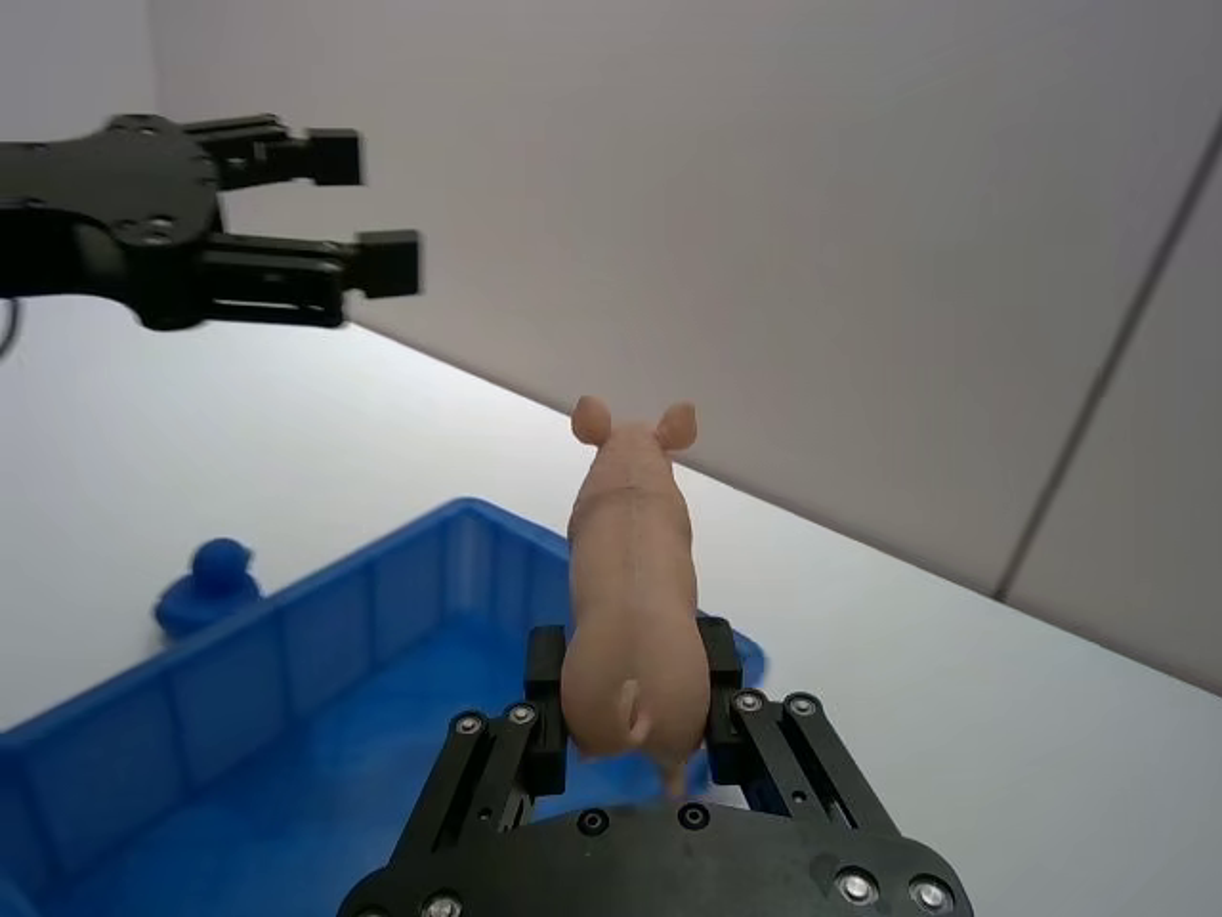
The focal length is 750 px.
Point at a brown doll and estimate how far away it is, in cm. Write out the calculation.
Location: (634, 679)
Edge pixels: (570, 593), (696, 598)
Apparent size = sqrt((696 - 570)^2 + (598 - 593)^2) = 126 px
Physical size: about 2.7 cm
Depth = focal length * physical size / apparent size = 750 * 2.7 / 126 = 16.1 cm
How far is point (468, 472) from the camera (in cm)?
55.0
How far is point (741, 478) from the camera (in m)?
0.58
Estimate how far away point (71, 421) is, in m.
0.54
